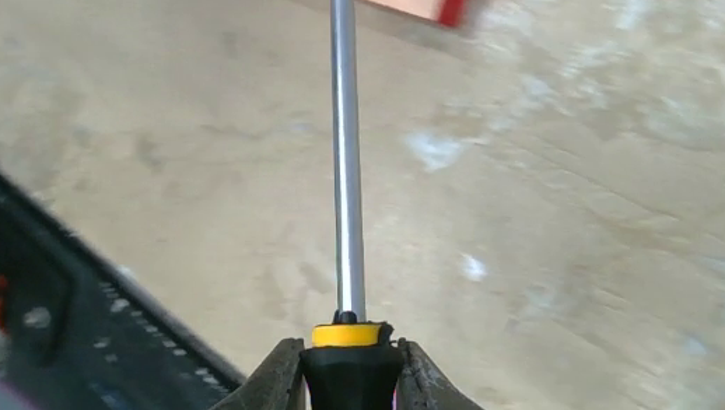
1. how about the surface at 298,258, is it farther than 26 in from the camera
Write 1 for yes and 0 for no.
0
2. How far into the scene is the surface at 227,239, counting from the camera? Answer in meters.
About 0.290 m.
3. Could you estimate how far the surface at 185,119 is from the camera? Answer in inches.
About 11.8 in.
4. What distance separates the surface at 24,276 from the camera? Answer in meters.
About 0.378 m.
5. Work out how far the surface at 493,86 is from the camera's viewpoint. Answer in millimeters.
About 217 mm.
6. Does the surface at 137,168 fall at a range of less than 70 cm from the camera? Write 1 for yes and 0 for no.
1
